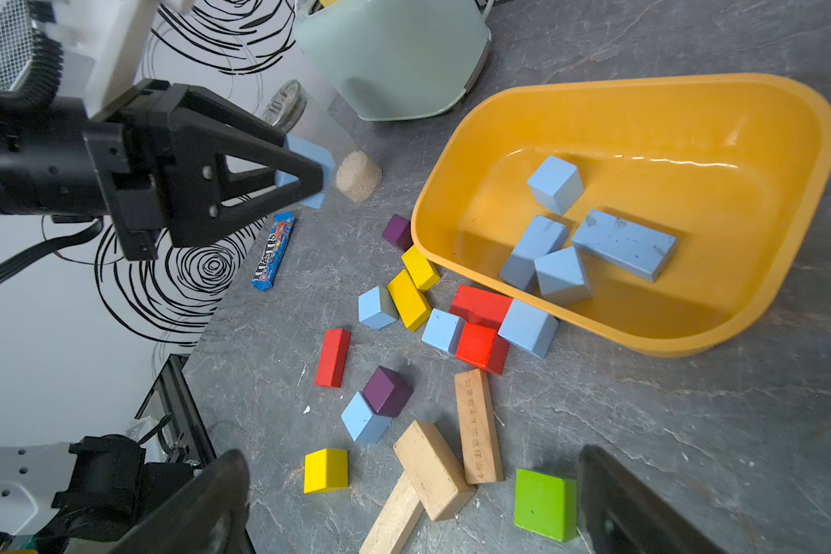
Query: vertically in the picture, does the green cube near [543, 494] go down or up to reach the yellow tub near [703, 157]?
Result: Up.
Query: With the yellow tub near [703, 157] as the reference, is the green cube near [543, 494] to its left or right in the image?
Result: Left.
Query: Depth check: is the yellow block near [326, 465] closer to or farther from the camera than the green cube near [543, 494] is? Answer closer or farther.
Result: Farther.
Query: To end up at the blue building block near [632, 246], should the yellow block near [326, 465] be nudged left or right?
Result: Right.
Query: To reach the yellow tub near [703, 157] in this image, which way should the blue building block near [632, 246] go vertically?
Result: Up.
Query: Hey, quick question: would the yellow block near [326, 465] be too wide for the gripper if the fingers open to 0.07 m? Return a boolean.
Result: False
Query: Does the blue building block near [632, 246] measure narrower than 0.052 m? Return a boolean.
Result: True
